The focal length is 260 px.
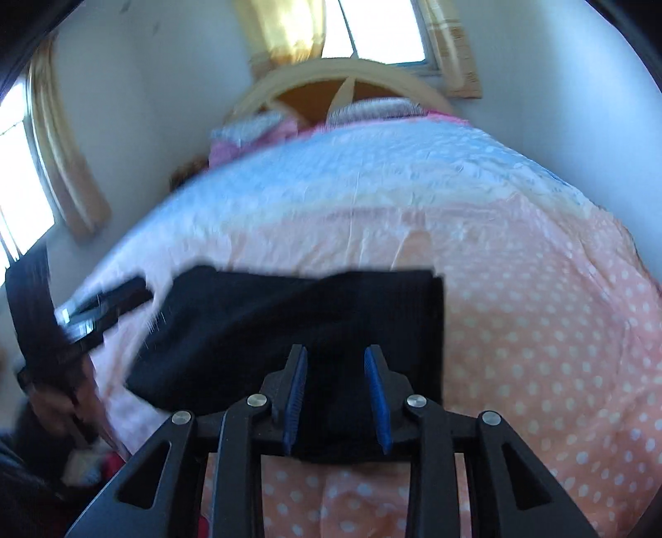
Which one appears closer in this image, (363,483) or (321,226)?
(363,483)

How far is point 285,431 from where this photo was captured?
65mm

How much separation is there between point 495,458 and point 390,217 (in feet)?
1.203

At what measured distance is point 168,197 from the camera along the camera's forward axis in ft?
5.888

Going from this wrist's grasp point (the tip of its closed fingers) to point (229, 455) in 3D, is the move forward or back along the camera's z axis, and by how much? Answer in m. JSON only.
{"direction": "back", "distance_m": 0.080}

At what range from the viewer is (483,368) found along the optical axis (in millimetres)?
167

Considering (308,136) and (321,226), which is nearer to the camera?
(321,226)

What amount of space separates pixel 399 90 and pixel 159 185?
2.048 m

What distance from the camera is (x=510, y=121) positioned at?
1.287 meters

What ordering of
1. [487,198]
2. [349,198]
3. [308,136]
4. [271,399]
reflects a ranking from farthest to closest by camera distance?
[308,136] > [349,198] > [487,198] > [271,399]

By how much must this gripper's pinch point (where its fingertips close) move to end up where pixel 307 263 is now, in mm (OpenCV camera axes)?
(-36, -64, 200)

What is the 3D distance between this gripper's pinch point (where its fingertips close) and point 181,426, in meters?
0.086

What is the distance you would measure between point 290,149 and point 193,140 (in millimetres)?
1336

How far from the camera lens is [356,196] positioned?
1.542 ft

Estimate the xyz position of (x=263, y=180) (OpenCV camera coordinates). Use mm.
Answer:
(-227, -338, 752)

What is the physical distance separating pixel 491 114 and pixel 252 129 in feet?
5.562

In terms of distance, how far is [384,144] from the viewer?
0.760 metres

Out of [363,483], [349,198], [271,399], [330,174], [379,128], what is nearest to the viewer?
[271,399]

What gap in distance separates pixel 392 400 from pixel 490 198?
0.420 m

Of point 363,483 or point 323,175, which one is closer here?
point 363,483

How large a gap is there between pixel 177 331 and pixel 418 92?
74.44 inches

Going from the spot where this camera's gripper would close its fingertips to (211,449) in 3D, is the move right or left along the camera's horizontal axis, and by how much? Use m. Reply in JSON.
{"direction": "left", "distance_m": 0.039}

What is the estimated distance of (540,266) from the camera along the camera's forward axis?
224 mm

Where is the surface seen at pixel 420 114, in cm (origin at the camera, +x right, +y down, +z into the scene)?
(49.4, -96.6, 114.7)

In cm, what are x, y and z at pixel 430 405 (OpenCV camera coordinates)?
(3.1, 3.8, 7.1)

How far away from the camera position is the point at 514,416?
5.16 inches

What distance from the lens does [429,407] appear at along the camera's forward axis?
7.0 cm
